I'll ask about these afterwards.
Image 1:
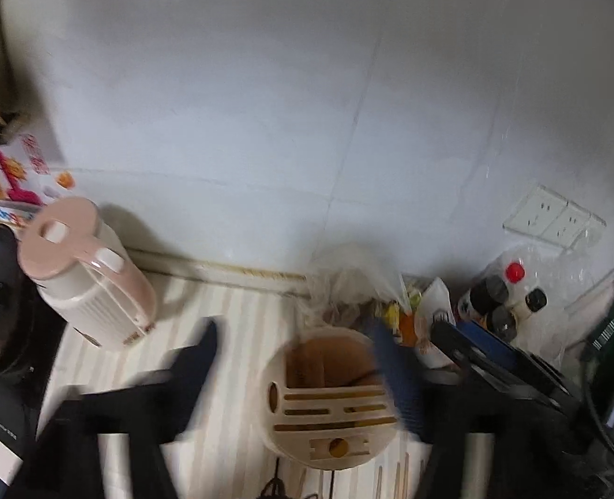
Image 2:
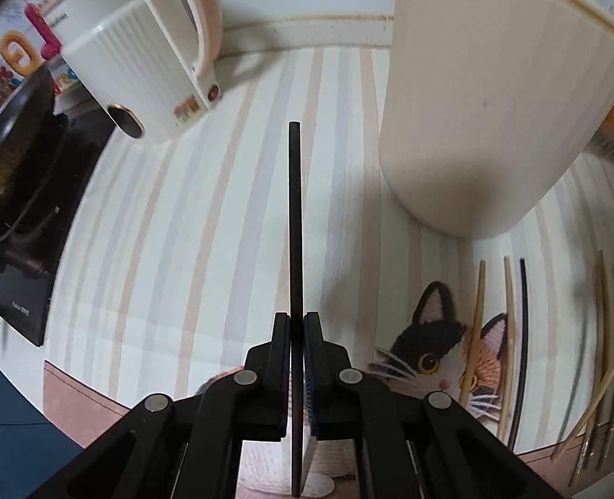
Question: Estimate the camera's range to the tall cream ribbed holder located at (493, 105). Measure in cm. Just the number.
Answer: 9.9

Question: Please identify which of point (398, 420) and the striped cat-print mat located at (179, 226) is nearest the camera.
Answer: point (398, 420)

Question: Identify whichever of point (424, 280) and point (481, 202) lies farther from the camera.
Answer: point (424, 280)

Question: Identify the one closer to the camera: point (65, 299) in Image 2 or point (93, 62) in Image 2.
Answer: point (93, 62) in Image 2

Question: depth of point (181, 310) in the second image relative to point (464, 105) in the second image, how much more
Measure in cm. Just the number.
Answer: 11.7

